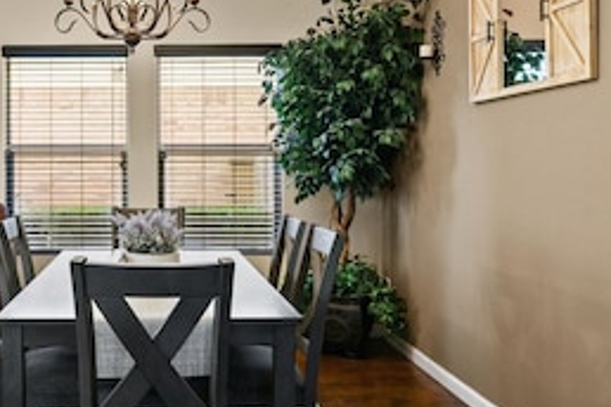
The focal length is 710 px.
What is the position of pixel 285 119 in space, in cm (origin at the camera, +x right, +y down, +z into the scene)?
(-15, -53, 447)

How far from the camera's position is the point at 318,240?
274 cm

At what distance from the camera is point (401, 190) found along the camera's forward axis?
190 inches

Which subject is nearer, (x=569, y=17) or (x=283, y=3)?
(x=569, y=17)

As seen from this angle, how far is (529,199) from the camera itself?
10.9 ft

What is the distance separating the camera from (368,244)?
5218 millimetres

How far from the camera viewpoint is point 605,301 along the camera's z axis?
2837mm

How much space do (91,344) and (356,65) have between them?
9.64 ft

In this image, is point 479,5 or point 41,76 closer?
point 479,5

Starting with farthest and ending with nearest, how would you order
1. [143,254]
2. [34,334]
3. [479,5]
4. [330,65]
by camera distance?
[330,65] → [479,5] → [143,254] → [34,334]

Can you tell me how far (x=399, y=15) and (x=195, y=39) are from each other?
1386mm

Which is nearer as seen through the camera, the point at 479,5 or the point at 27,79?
the point at 479,5

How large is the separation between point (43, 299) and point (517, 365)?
7.03 ft

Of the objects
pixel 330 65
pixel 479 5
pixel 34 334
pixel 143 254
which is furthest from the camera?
pixel 330 65

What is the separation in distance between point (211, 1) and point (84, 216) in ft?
5.81

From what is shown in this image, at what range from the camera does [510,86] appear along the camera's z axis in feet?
11.3

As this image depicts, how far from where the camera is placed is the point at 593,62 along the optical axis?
2.83m

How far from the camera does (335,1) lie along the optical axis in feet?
16.8

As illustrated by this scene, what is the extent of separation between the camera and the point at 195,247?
5.02 m

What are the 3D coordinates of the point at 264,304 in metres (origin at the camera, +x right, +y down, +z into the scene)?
(-0.15, 0.32, 2.34)

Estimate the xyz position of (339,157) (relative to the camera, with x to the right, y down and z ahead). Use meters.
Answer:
(0.17, -0.28, 4.42)

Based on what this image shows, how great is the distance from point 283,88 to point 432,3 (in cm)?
97

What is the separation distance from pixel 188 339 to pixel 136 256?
777mm
